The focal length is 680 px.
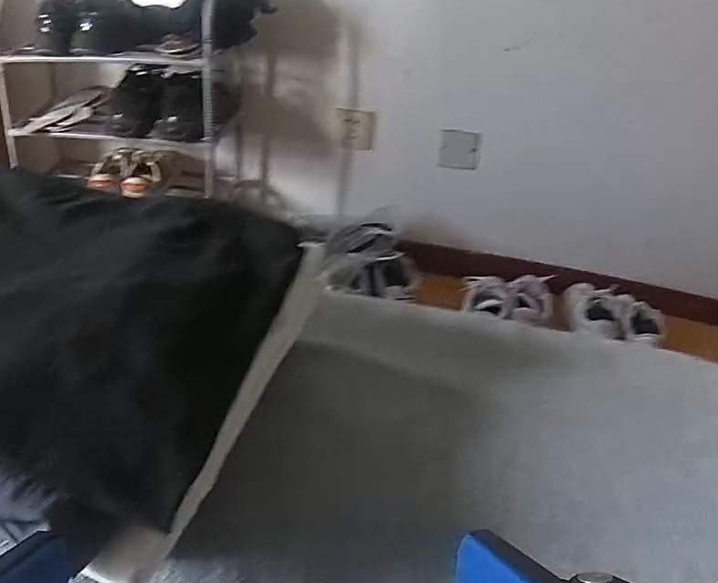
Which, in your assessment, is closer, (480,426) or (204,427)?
(204,427)

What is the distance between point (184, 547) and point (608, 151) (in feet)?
4.131

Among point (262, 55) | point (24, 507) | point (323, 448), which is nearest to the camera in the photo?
point (24, 507)

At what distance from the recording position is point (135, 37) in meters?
1.117

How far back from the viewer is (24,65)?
1.195m

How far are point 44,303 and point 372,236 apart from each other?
1.025 metres

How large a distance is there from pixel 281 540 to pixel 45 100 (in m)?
1.261

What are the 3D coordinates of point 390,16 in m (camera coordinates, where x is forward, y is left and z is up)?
(1.241, -0.072, 0.526)

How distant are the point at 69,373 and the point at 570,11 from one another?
1211mm

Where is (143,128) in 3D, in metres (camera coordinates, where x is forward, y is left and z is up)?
(1.179, 0.381, 0.303)

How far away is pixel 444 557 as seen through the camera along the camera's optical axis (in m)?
0.337

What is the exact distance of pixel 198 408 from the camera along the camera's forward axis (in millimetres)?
298

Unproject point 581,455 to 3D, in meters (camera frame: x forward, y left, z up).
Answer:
(0.417, -0.145, -0.101)

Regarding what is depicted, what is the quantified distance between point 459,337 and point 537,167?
0.961 metres

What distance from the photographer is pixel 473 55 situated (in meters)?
1.269

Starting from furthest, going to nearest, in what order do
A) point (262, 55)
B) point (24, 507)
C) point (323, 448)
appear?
1. point (262, 55)
2. point (323, 448)
3. point (24, 507)

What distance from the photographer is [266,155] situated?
1414 millimetres

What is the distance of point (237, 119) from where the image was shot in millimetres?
1325

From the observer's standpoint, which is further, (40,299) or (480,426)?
(480,426)

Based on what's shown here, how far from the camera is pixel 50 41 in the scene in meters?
1.078

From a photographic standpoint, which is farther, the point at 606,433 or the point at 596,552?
the point at 606,433

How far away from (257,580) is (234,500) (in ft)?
0.175

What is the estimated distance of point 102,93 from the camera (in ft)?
4.301
